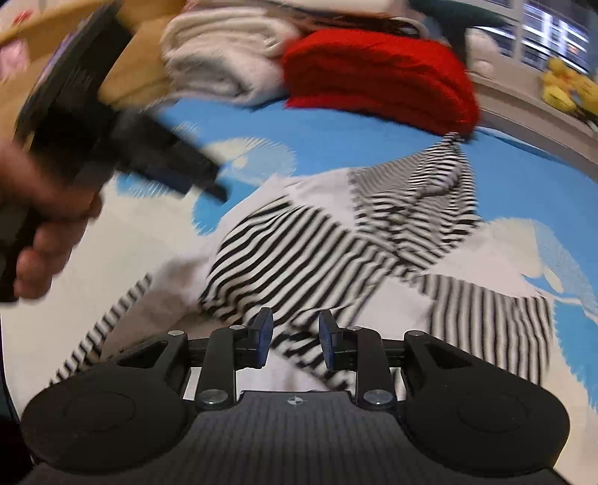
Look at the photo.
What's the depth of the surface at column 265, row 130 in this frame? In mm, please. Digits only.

661

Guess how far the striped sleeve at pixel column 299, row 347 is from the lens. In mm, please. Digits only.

250

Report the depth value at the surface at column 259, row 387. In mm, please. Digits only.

219

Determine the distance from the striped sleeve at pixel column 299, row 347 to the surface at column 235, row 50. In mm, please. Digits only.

919

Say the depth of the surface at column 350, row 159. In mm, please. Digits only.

532

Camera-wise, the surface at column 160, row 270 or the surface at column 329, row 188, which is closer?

surface at column 160, row 270

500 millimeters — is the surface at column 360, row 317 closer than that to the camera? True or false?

True.

